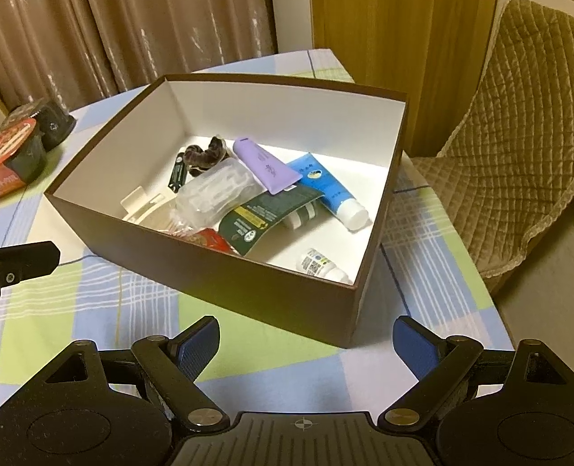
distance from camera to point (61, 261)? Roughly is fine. About 39 cm from the camera.
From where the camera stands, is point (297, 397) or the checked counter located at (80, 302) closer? The nearer one is point (297, 397).
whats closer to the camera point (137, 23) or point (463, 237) point (463, 237)
